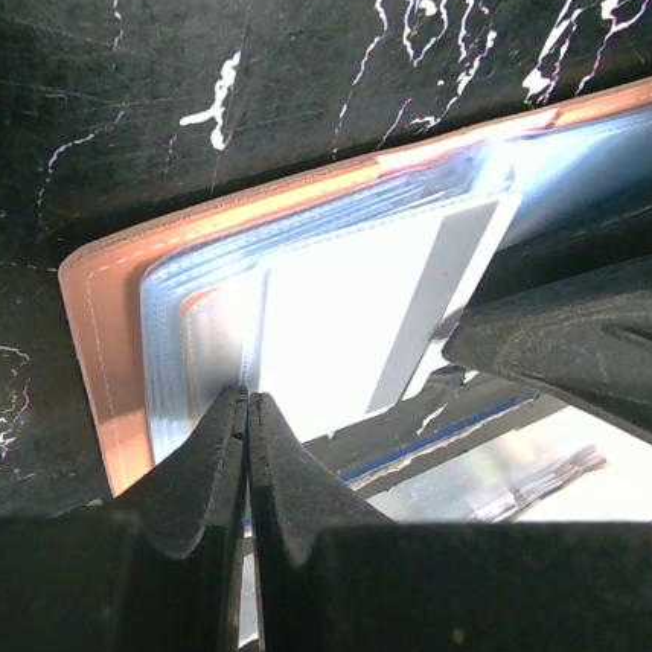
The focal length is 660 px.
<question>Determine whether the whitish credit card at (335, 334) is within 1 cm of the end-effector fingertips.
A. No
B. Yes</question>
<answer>A.</answer>
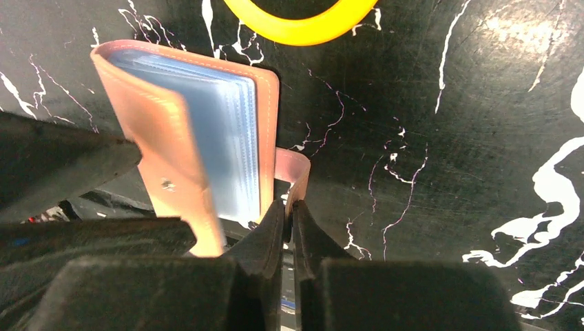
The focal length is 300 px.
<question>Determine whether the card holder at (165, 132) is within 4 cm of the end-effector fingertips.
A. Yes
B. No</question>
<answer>B.</answer>
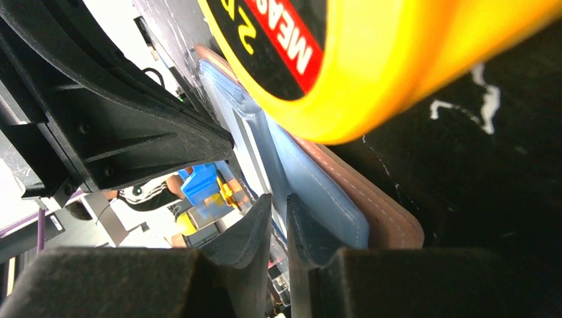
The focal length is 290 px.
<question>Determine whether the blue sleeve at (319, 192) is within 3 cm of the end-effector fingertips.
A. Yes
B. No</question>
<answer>B.</answer>
